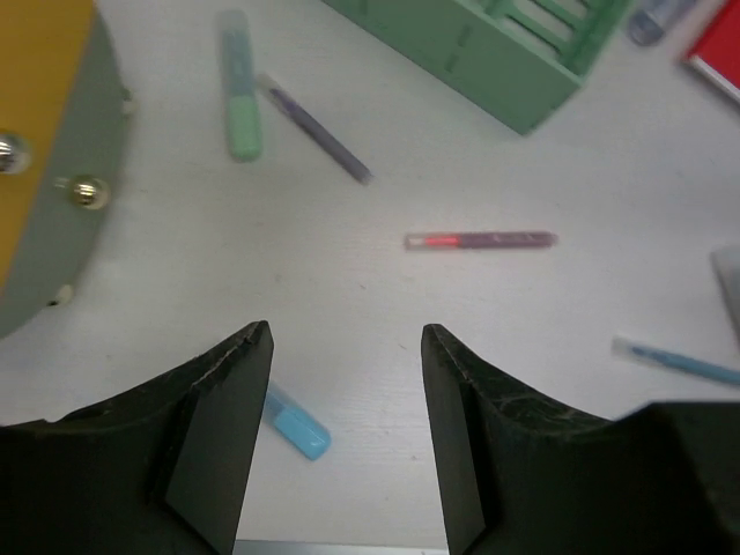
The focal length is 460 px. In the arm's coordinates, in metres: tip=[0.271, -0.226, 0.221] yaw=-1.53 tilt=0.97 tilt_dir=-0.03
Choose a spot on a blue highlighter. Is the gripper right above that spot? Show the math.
Blue highlighter: pixel (296, 424)
Where the gripper would land: (330, 324)
Gap right in the picture ≈ -0.025 m
Gap up in the picture ≈ -0.074 m
Picture right, in the arm's axes = (cos(yaw), sin(yaw)) = (cos(-1.53), sin(-1.53)) = (0.041, -0.999)
Picture up, in the arm's axes = (-sin(yaw), cos(yaw)) = (0.999, 0.041)
Move = gap right × picture right + gap up × picture up = -0.025 × (0.041, -0.999) + (-0.074) × (0.999, 0.041) = (-0.075, 0.022) m
New position = tip + move = (0.271, -0.226) + (-0.075, 0.022) = (0.196, -0.204) m
Length of the move = √((-0.075)² + 0.022²) = 0.078 m
Lined up (within 0.02 m)? 0.078 ≥ 0.02, so no
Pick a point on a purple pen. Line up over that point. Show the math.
Purple pen: pixel (318, 130)
Where the gripper would land: (330, 324)
Gap right in the picture ≈ -0.011 m
Gap up in the picture ≈ 0.152 m
Picture right, in the arm's axes = (cos(yaw), sin(yaw)) = (cos(-1.53), sin(-1.53)) = (0.041, -0.999)
Picture up, in the arm's axes = (-sin(yaw), cos(yaw)) = (0.999, 0.041)
Move = gap right × picture right + gap up × picture up = -0.011 × (0.041, -0.999) + 0.152 × (0.999, 0.041) = (0.151, 0.017) m
New position = tip + move = (0.271, -0.226) + (0.151, 0.017) = (0.422, -0.209) m
Length of the move = √(0.151² + 0.017²) = 0.152 m
Lined up before moving (within 0.02 m)? 0.152 ≥ 0.02, so no
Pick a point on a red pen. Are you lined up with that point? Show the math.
Red pen: pixel (479, 241)
Where the gripper would land: (330, 324)
Gap right in the picture ≈ 0.116 m
Gap up in the picture ≈ 0.065 m
Picture right, in the arm's axes = (cos(yaw), sin(yaw)) = (cos(-1.53), sin(-1.53)) = (0.041, -0.999)
Picture up, in the arm's axes = (-sin(yaw), cos(yaw)) = (0.999, 0.041)
Move = gap right × picture right + gap up × picture up = 0.116 × (0.041, -0.999) + 0.065 × (0.999, 0.041) = (0.070, -0.113) m
New position = tip + move = (0.271, -0.226) + (0.070, -0.113) = (0.341, -0.339) m
Length of the move = √(0.070² + (-0.113)²) = 0.133 m
Lined up (within 0.02 m)? 0.133 ≥ 0.02, so no
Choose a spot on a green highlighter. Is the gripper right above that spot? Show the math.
Green highlighter: pixel (241, 88)
Where the gripper would land: (330, 324)
Gap right in the picture ≈ -0.072 m
Gap up in the picture ≈ 0.181 m
Picture right, in the arm's axes = (cos(yaw), sin(yaw)) = (cos(-1.53), sin(-1.53)) = (0.041, -0.999)
Picture up, in the arm's axes = (-sin(yaw), cos(yaw)) = (0.999, 0.041)
Move = gap right × picture right + gap up × picture up = -0.072 × (0.041, -0.999) + 0.181 × (0.999, 0.041) = (0.178, 0.079) m
New position = tip + move = (0.271, -0.226) + (0.178, 0.079) = (0.449, -0.147) m
Length of the move = √(0.178² + 0.079²) = 0.195 m
Lined up (within 0.02 m)? 0.195 ≥ 0.02, so no
